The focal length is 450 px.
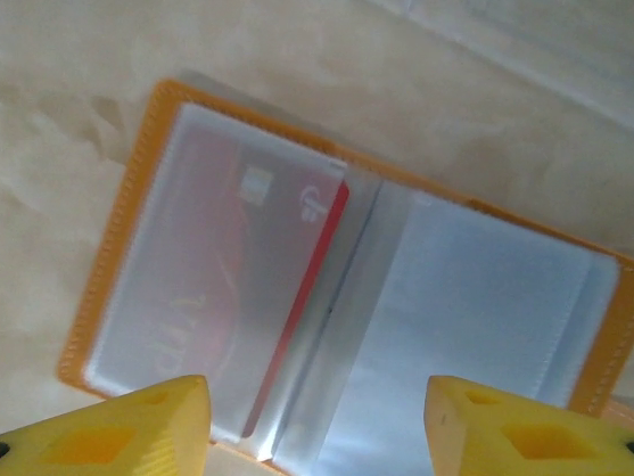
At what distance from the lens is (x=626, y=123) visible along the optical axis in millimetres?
131

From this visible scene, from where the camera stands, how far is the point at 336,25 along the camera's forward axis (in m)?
0.138

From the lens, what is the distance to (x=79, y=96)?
148 mm

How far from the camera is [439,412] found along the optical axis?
8.5 cm

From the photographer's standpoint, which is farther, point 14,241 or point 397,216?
point 14,241

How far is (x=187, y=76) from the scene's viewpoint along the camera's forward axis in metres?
0.143

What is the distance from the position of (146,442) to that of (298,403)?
76mm

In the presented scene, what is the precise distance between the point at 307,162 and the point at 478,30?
6.6cm

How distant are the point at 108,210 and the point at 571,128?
0.487 ft

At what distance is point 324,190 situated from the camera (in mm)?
132

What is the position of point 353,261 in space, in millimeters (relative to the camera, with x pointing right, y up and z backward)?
(11, -7, -132)

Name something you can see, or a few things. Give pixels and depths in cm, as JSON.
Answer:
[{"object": "red credit card", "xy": [224, 282], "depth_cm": 13.6}]

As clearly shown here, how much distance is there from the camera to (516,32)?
0.133m

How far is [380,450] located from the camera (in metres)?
0.133

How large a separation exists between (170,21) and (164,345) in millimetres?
104

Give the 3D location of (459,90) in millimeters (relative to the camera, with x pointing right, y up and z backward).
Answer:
(43, 45, -135)
